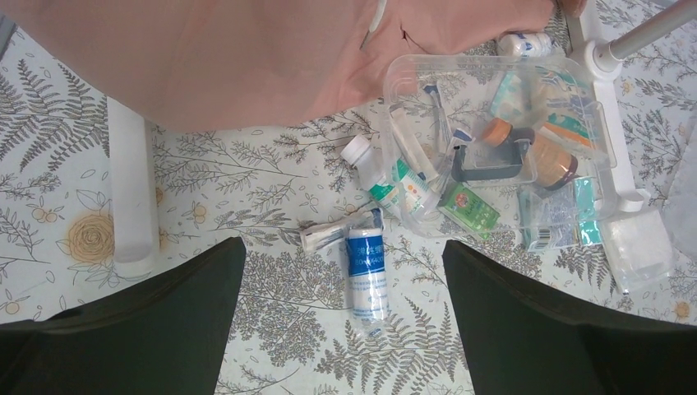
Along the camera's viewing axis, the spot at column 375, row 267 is twelve inches out.
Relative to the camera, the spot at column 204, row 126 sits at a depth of ten inches.
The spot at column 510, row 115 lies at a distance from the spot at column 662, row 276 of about eleven inches.
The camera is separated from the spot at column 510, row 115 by sixteen inches.
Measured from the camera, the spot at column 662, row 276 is seventeen inches away.
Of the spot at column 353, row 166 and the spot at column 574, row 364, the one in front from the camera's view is the spot at column 574, row 364.
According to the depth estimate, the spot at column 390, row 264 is fourteen inches from the camera.
